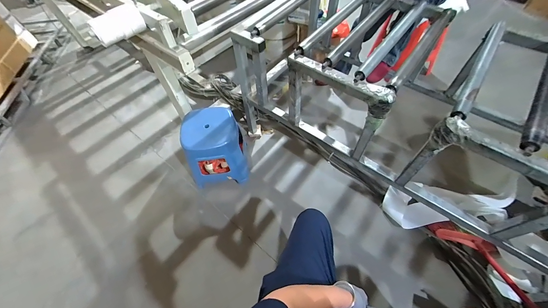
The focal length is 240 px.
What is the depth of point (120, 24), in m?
0.752
